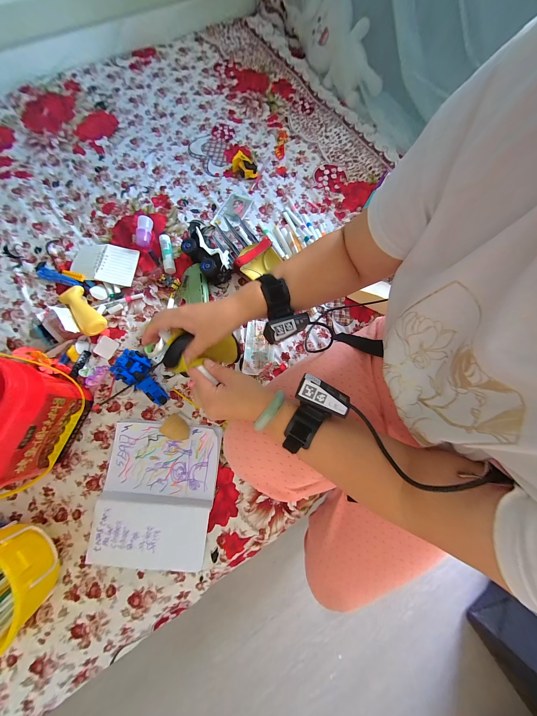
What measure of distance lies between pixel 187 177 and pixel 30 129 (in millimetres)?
532

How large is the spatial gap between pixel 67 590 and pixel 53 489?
0.564 feet

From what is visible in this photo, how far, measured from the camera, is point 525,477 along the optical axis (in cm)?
15.8

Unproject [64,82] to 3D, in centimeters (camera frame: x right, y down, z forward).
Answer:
(-67.2, -90.6, 74.5)

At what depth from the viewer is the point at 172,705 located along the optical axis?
2.247ft

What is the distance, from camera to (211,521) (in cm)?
43.5

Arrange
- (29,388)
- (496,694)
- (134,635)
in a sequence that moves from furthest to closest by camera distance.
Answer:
(496,694) > (134,635) > (29,388)

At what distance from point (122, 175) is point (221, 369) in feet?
2.298

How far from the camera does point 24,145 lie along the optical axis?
2.187 feet

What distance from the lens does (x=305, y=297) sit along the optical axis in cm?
33.1

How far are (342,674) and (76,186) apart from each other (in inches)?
66.02

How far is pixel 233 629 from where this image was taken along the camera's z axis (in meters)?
0.727

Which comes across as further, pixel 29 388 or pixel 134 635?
pixel 134 635

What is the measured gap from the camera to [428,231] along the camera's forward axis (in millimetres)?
205

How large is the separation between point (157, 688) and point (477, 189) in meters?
1.356

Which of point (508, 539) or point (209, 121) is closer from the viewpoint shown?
point (508, 539)

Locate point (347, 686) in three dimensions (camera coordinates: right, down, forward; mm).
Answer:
(252, 1048, 724)

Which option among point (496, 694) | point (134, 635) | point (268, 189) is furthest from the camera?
point (496, 694)

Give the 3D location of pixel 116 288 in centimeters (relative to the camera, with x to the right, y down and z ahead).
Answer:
(-36.1, -16.4, 53.9)

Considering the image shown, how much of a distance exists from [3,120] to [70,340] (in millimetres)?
832

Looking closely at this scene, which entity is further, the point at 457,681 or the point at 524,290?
the point at 457,681

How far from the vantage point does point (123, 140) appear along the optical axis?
26.56 inches

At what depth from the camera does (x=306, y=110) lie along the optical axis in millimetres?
751
